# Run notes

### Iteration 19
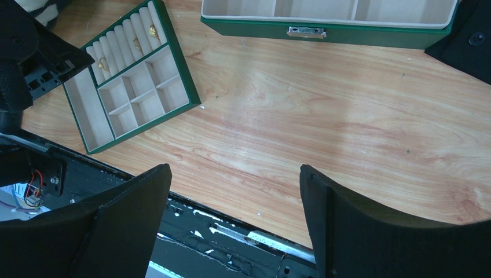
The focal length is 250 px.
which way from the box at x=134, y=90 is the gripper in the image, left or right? right
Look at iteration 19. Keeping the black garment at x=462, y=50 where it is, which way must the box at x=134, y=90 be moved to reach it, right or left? right
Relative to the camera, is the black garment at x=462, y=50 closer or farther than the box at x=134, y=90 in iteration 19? closer

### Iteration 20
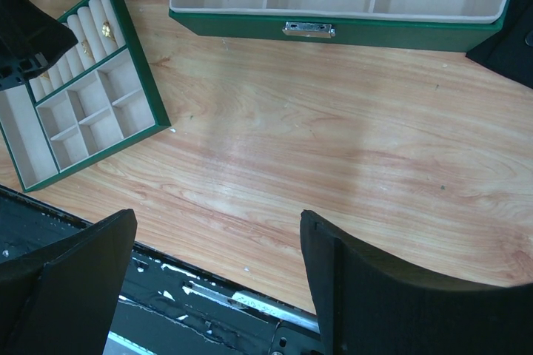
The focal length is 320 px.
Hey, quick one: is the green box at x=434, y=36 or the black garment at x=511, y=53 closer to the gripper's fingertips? the green box
